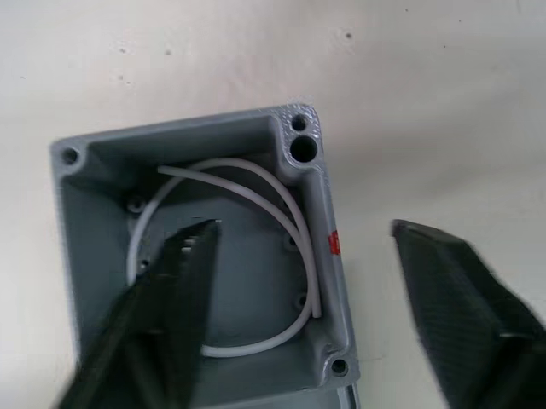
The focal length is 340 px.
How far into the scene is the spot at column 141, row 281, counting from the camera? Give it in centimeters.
roughly 6.5 cm
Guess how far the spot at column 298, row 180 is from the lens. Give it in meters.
roughly 0.108 m
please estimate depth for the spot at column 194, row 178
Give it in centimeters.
roughly 11.0 cm
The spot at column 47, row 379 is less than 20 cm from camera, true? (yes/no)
yes
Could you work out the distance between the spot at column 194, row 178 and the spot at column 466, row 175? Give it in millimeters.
roughly 104 mm
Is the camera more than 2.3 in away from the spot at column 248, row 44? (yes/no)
yes
